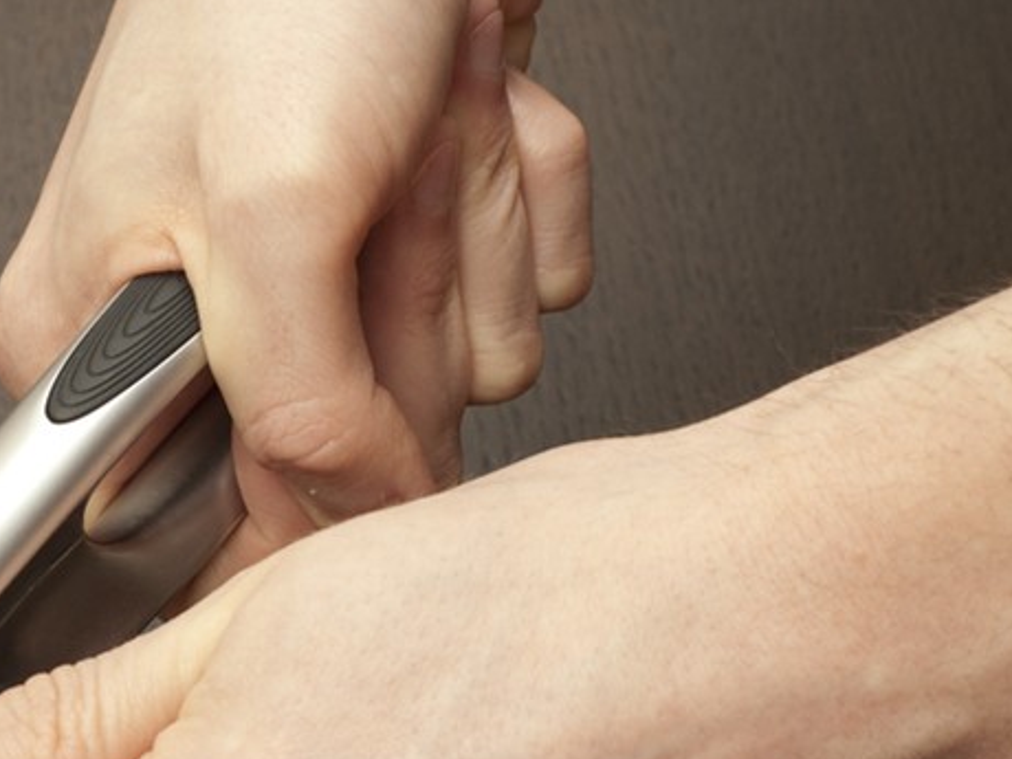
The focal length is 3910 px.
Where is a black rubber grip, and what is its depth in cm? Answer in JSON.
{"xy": [124, 344], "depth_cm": 50.1}
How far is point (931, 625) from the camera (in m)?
0.462
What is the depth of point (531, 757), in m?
0.456
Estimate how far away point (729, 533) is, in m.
0.463
